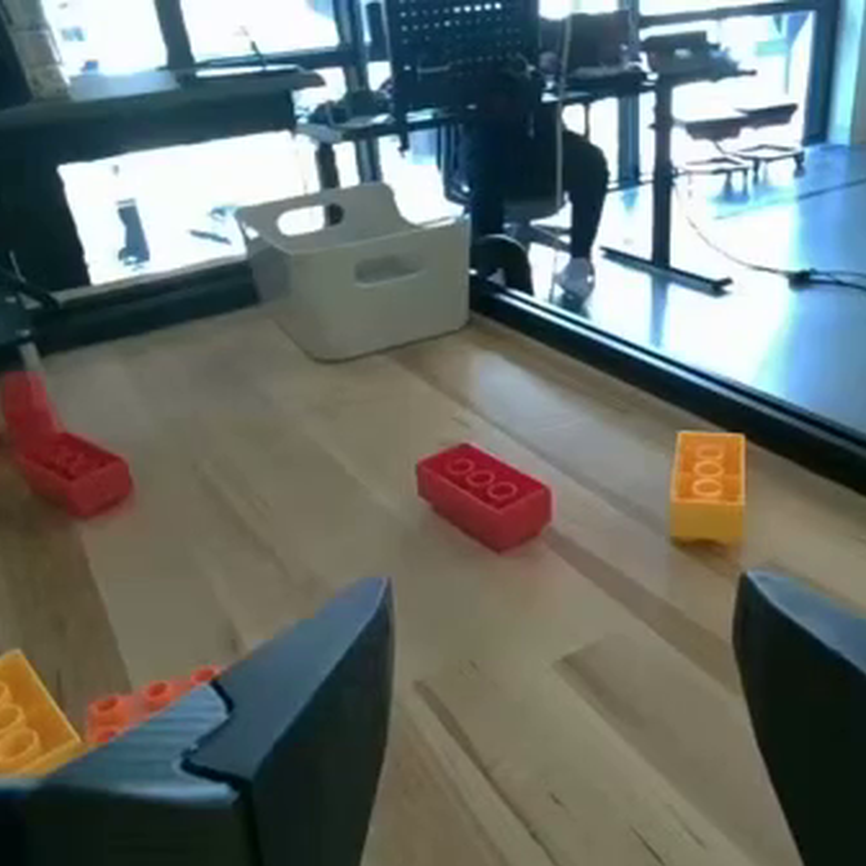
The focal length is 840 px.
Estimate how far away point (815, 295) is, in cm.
306.1
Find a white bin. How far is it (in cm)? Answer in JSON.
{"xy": [362, 282], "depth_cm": 57.5}
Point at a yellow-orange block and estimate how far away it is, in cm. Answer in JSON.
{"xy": [11, 738], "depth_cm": 26.9}
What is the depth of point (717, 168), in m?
4.58
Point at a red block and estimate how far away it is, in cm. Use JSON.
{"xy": [493, 501], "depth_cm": 37.6}
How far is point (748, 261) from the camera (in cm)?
344.0
